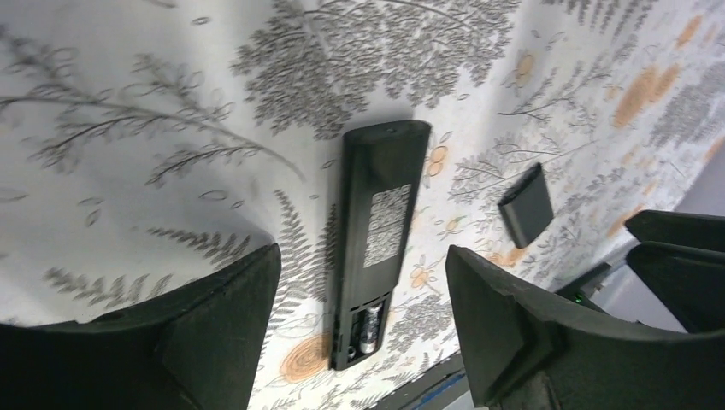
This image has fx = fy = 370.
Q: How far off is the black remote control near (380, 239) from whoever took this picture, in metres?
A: It's 0.162 metres away.
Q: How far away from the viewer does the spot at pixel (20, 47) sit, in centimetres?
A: The spot at pixel (20, 47) sits about 7.9 centimetres away.
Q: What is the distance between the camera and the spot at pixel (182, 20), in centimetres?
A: Roughly 9.2 centimetres.
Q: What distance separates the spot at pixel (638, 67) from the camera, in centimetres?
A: Roughly 24.7 centimetres.
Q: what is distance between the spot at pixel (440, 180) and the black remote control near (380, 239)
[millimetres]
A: approx 51 millimetres
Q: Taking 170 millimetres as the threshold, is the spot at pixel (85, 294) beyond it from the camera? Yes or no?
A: no
